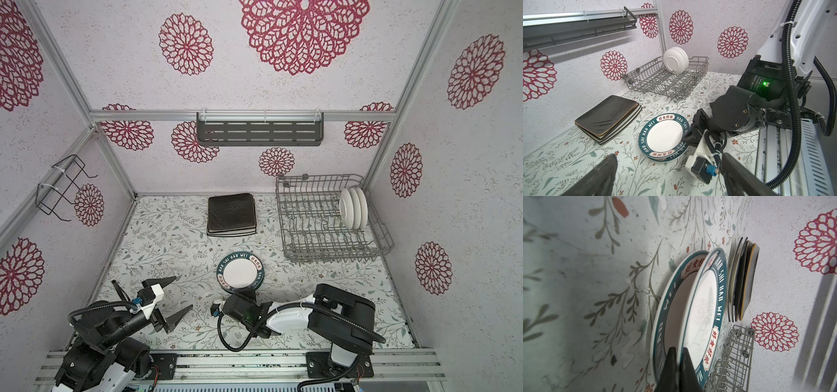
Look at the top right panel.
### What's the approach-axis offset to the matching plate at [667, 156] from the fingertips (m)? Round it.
about 0.16 metres

